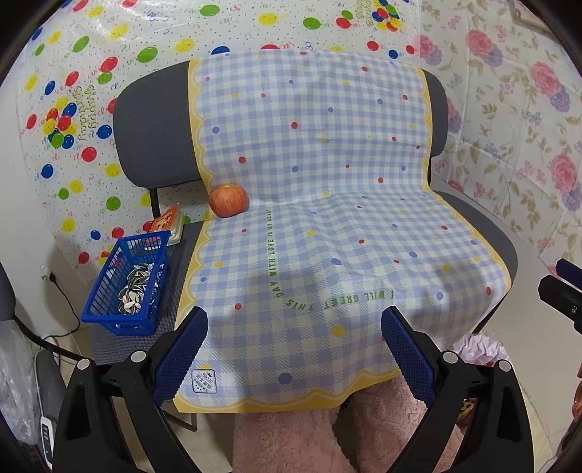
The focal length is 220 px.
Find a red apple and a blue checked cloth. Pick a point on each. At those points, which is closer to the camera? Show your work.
Red apple: pixel (227, 199), depth ≈ 42.8 cm
Blue checked cloth: pixel (344, 232), depth ≈ 37.2 cm
Comparison: 37.2 < 42.8
Closer to the camera: blue checked cloth
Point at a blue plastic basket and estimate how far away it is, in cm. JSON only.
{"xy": [148, 247], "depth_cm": 31.7}
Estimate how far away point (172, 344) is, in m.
0.075
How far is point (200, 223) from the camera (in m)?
0.448
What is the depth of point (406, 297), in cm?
26.0
